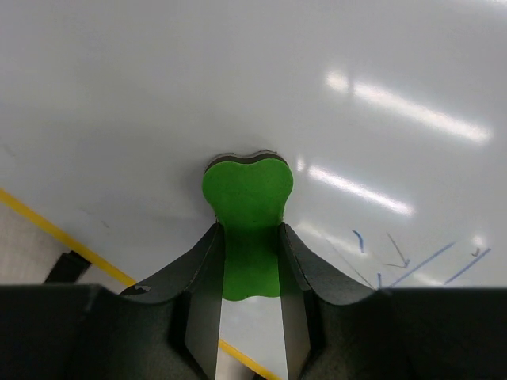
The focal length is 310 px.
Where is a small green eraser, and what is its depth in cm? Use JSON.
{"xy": [247, 190], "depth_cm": 13.2}
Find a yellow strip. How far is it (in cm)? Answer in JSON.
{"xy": [43, 223], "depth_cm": 16.6}
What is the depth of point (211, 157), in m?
0.145
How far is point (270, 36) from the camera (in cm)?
12.6
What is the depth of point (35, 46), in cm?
12.8
